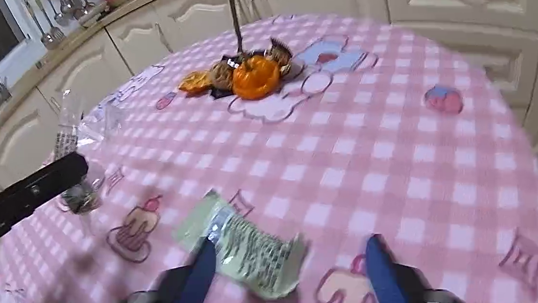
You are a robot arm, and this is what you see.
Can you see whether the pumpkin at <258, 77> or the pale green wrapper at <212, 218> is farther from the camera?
The pumpkin
